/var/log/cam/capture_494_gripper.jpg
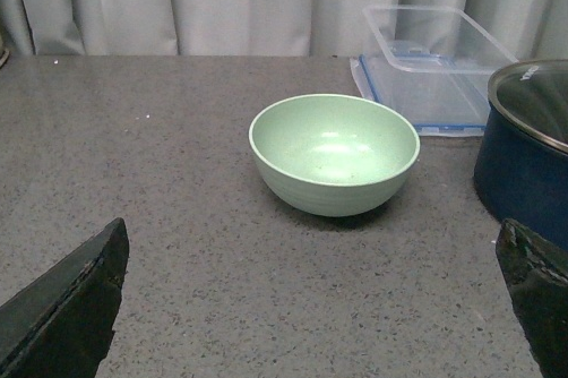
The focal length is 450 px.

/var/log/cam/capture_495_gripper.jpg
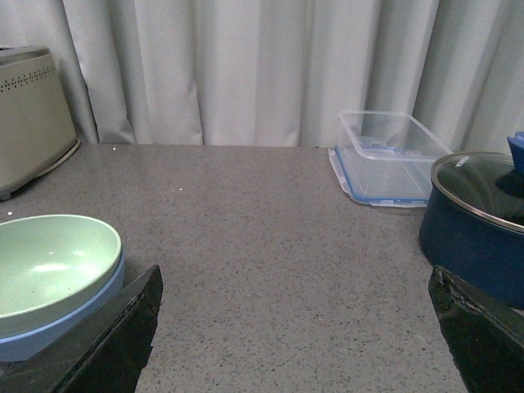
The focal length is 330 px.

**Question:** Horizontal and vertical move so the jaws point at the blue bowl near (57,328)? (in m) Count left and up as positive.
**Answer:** (0.153, -0.123)

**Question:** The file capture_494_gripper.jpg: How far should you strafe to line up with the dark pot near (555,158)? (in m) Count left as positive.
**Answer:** -0.185

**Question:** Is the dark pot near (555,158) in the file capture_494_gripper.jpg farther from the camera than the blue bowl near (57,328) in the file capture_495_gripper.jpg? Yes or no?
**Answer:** yes

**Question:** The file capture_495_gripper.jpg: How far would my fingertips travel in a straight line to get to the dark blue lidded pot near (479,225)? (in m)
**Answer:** 0.272

